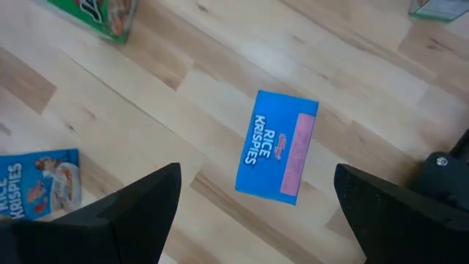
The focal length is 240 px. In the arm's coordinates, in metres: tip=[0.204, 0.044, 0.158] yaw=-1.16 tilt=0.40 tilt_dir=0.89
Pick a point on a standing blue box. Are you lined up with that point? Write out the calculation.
Standing blue box: pixel (277, 147)
Where the gripper would land: (268, 161)
Gap right in the picture ≈ 0.005 m
Gap up in the picture ≈ 0.010 m
Picture right, in the arm's axes = (cos(yaw), sin(yaw)) = (cos(-1.16), sin(-1.16)) = (0.399, -0.917)
Picture up, in the arm's axes = (-sin(yaw), cos(yaw)) = (0.917, 0.399)
Move = gap right × picture right + gap up × picture up = 0.005 × (0.399, -0.917) + 0.010 × (0.917, 0.399) = (0.011, -0.001) m
Target = tip + move = (0.204, 0.044) + (0.011, -0.001) = (0.215, 0.043) m
Length of the move = √(0.011² + (-0.001)²) = 0.011 m
Lined up (within 0.02 m)? 0.011 < 0.02, so yes
